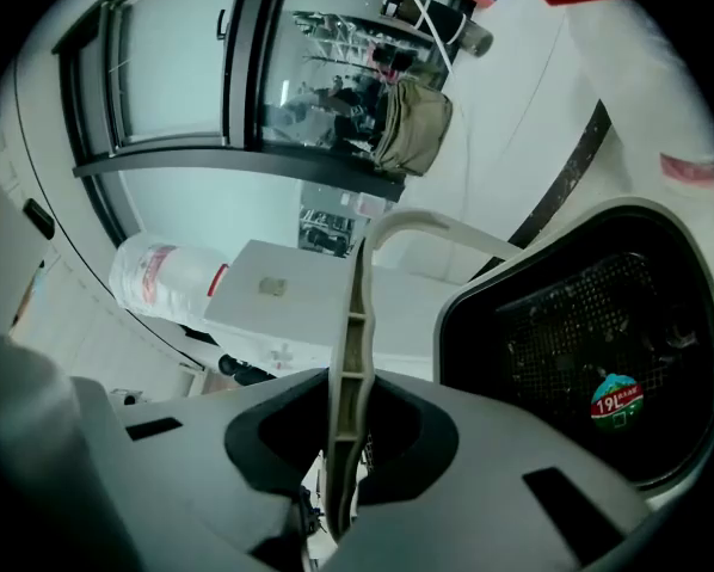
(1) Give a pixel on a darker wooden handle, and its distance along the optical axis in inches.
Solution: Not visible.
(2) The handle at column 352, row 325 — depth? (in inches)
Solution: 3.8in.
